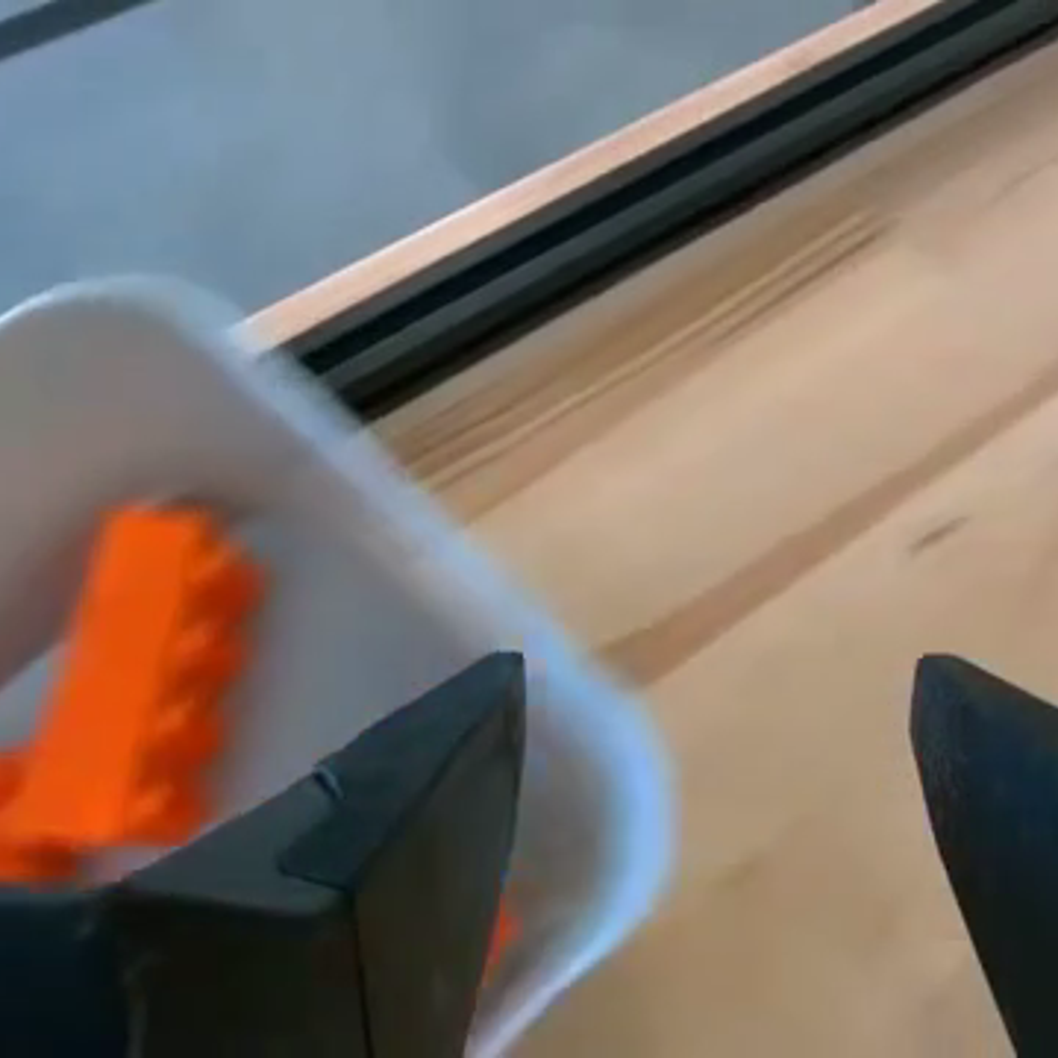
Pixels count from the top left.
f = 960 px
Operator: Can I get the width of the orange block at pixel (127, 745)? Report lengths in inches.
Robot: I'd say 1.2 in.
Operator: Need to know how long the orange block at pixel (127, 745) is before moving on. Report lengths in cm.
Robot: Somewhere around 6.6 cm.
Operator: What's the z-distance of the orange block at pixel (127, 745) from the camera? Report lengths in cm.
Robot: Close to 18.1 cm.
